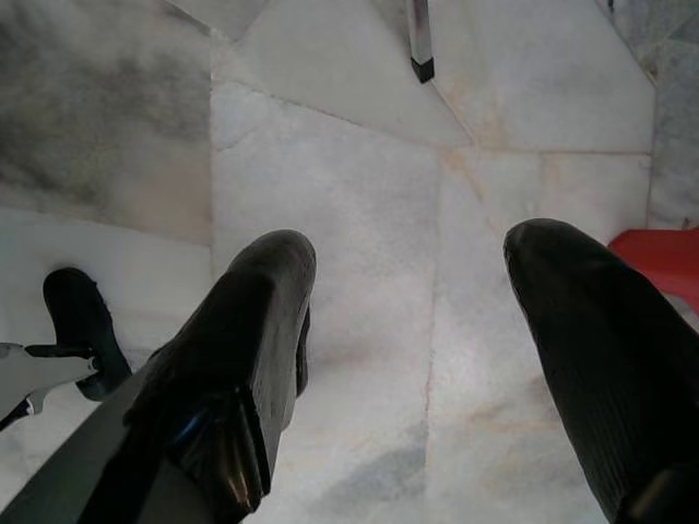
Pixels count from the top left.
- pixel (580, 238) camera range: 8.9 cm
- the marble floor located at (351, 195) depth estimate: 64.7 cm
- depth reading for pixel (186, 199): 63.2 cm
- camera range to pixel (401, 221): 65.8 cm
